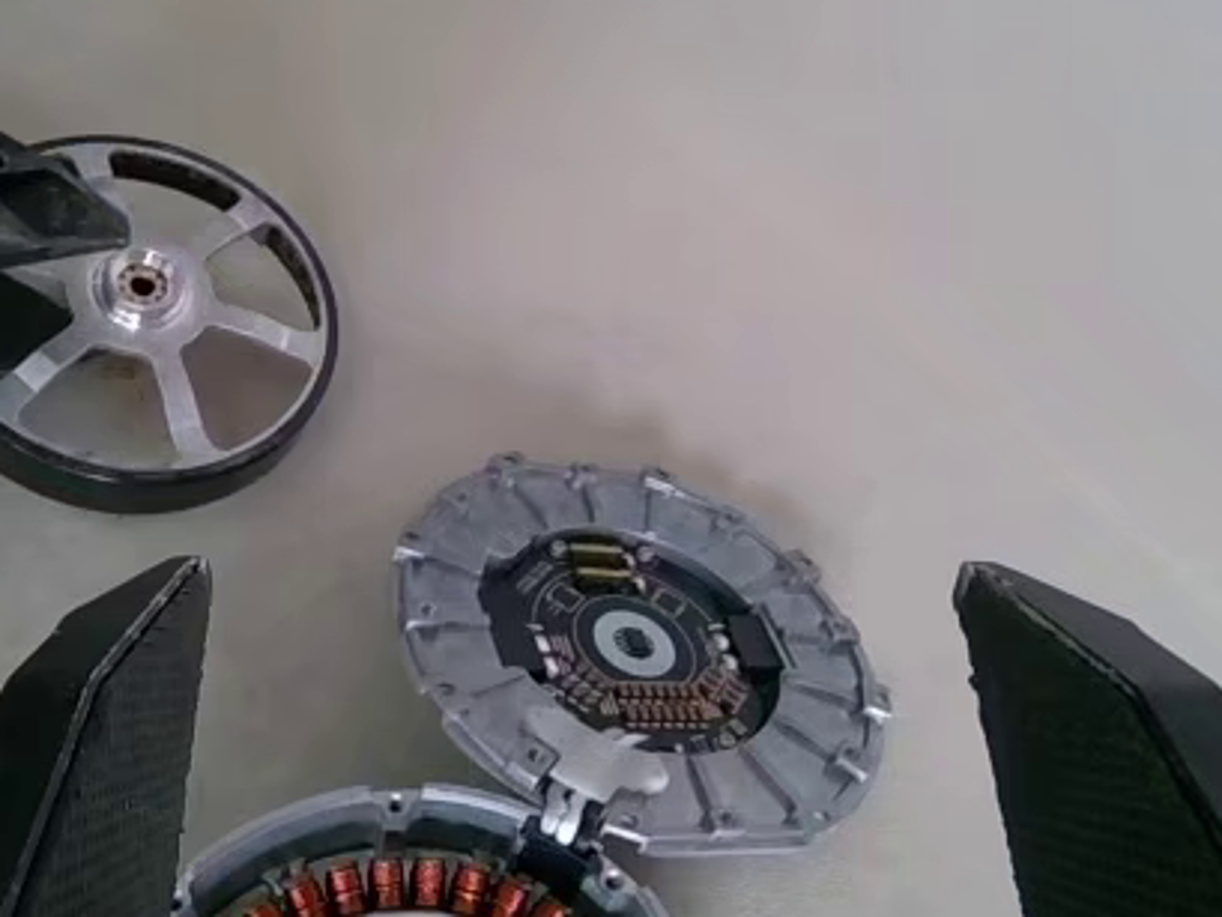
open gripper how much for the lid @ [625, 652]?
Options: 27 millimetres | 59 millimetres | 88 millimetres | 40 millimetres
88 millimetres
